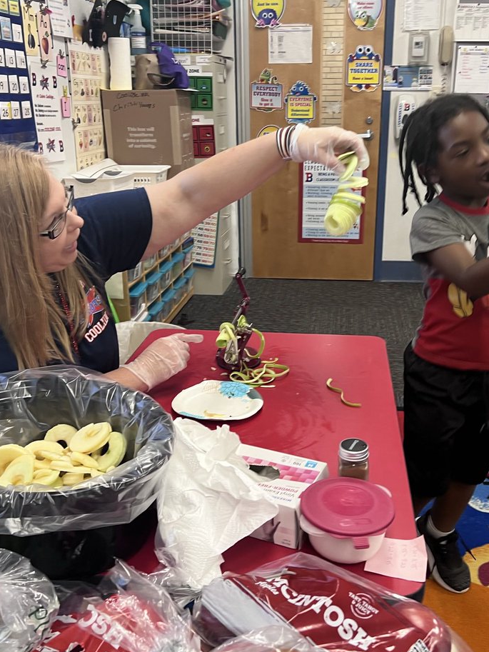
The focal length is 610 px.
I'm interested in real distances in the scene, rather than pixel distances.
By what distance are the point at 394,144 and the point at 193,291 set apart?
1.69 metres

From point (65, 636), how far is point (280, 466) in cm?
43

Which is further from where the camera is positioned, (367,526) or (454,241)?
(454,241)

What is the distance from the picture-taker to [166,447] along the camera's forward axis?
726 millimetres

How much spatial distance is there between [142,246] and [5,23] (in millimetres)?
1457

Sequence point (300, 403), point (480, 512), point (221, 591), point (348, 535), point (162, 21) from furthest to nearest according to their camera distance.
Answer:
point (162, 21) > point (480, 512) > point (300, 403) > point (348, 535) > point (221, 591)

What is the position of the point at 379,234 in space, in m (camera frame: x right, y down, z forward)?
(0.96, -0.65, 4.23)

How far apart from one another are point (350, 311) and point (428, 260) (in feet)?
8.04

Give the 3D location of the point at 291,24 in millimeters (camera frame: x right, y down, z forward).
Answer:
(309, -1978, 3888)

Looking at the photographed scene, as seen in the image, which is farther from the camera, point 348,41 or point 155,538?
point 348,41

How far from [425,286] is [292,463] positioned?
2.30ft

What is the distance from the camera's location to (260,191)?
4.24 meters

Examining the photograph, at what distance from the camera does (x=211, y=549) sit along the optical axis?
0.75 meters

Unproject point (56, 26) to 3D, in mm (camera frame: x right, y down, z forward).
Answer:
(-842, -1344, 2712)

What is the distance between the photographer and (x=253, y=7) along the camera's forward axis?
390cm

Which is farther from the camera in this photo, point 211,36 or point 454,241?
point 211,36

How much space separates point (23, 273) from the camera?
3.46ft

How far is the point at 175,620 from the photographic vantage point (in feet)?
1.85

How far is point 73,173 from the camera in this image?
295 centimetres

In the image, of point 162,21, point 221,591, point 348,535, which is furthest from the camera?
point 162,21

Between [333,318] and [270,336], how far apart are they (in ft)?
7.26

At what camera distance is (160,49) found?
3.37 meters

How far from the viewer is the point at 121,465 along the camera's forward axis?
0.72 metres
